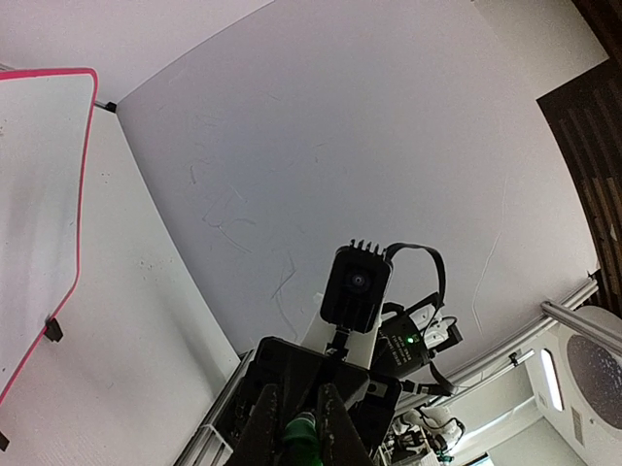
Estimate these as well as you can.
Operator: Quick one: depth of the spot at pixel (85,88), in mm? Just the number.
Robot: 259
Operator: How far off is the spot at pixel (23,273) from whoever took this picture, in mm? Just the number.
Robot: 233
Operator: Checking: how far is the spot at pixel (578,99) from my camera right now, in mm? Just the number.
Robot: 1541
Operator: Between the spot at pixel (369,416) and the spot at pixel (424,122), how much farther out is the latter, in mm? Just the number.
Robot: 507
Operator: How far away from the viewer does the spot at pixel (501,351) sit, in mm? Just the number.
Robot: 681
Operator: What distance is there between the spot at pixel (369,416) and the spot at pixel (578,99), in mm? Just the number.
Robot: 2429
Operator: distance from camera to the spot at pixel (490,210), in mm? Just the number.
Robot: 693
